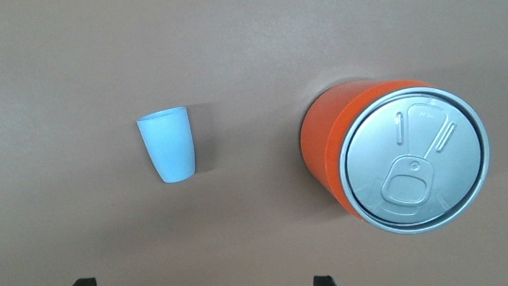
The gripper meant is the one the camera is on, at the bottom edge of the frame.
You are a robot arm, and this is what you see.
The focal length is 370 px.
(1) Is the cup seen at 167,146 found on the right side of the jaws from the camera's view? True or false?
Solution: False.
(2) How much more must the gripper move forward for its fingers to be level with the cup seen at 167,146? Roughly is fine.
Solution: Approx. 39 centimetres.
